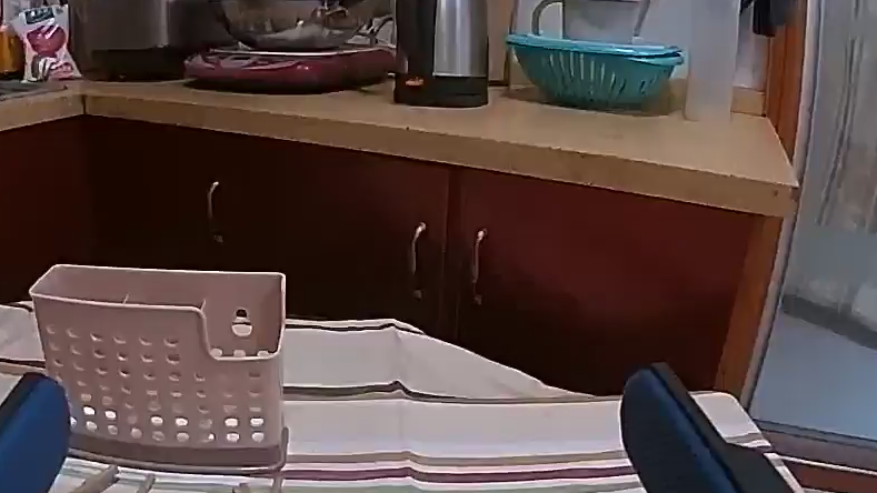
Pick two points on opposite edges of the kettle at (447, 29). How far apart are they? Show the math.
Actual span ≈ 13.9 cm
Edges: (396, 29), (487, 29)
Span in the image = 487 - 396 = 91 px
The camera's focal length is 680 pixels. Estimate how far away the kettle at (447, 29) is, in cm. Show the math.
Distance = focal length * actual span / span in the image = 680 * 13.9 / 91 = 103.9 cm
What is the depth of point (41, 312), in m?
0.460
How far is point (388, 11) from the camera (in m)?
1.335
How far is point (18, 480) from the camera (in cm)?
9.0
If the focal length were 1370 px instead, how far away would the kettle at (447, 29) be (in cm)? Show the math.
Distance = focal length * actual span / span in the image = 1370 * 13.9 / 91 = 209.3 cm
